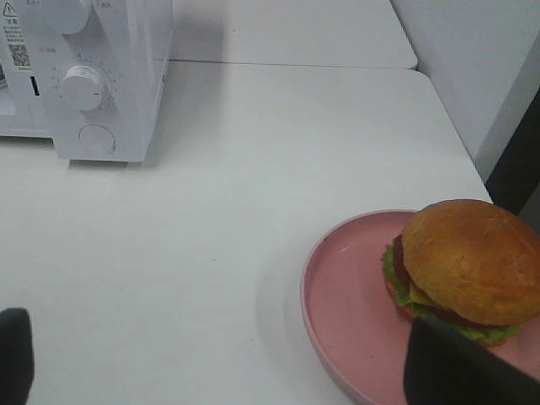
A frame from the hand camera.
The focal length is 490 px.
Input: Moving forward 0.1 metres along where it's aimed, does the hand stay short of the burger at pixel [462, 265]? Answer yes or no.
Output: yes
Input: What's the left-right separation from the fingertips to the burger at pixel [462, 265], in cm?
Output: 16.1 right
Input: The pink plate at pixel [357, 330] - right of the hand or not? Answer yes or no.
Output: yes
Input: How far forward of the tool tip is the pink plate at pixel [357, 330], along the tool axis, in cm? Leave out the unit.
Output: 22.6
